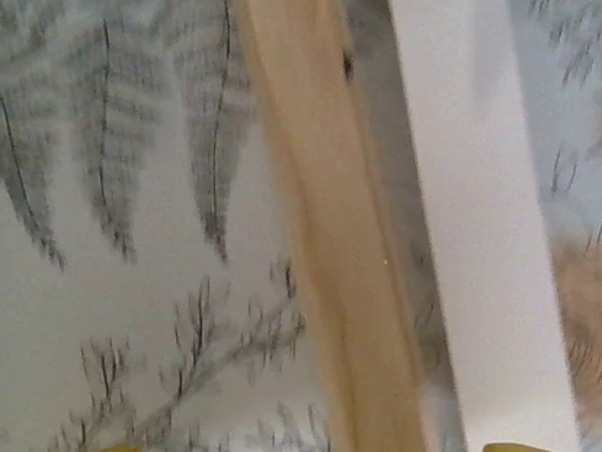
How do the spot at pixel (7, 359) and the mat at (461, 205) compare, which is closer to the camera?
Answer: I'd say the spot at pixel (7, 359).
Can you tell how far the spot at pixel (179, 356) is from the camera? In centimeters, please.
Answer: Maybe 10.9 cm.
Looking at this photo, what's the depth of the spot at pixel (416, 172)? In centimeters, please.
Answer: 12.3 cm or so.
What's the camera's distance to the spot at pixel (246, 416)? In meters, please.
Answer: Roughly 0.112 m.
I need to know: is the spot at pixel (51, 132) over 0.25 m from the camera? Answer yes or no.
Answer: no
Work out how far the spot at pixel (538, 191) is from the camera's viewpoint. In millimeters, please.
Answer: The spot at pixel (538, 191) sits about 129 mm away.
